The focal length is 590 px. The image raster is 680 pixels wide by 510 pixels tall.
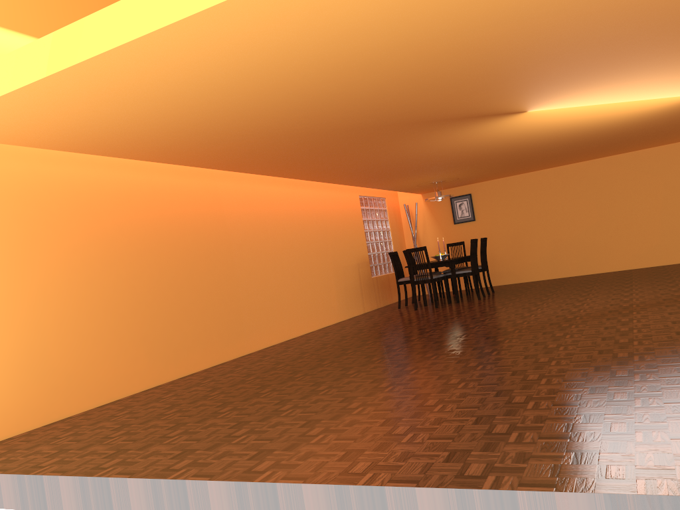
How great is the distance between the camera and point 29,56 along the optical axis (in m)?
2.54

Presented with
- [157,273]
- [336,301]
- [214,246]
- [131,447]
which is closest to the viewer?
[131,447]

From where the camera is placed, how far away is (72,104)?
2.90m

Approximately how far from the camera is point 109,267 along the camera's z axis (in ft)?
14.6

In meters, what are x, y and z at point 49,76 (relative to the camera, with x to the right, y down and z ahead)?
(-1.23, -0.76, 2.50)

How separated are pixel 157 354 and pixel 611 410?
3.53 metres

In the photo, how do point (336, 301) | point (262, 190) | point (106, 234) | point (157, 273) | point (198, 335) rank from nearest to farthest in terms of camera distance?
point (106, 234) < point (157, 273) < point (198, 335) < point (262, 190) < point (336, 301)

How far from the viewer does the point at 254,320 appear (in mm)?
5994

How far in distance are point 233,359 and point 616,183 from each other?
20.9 ft

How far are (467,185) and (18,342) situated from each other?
7506mm

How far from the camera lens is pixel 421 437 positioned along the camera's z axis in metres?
2.35

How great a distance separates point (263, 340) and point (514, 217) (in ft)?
16.8

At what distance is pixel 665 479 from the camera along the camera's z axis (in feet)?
5.39

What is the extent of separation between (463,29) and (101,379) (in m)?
3.37

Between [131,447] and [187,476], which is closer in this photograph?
[187,476]

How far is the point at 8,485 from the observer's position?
2.77 meters

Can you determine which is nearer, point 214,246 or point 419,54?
point 419,54

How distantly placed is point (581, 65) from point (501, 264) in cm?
621

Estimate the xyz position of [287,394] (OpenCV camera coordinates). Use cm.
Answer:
(-32, 85, 358)

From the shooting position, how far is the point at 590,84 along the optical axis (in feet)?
13.6

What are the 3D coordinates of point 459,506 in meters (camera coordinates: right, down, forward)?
(0.36, 0.77, 1.80)

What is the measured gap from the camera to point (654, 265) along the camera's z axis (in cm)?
860

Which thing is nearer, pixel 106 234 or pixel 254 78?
pixel 254 78
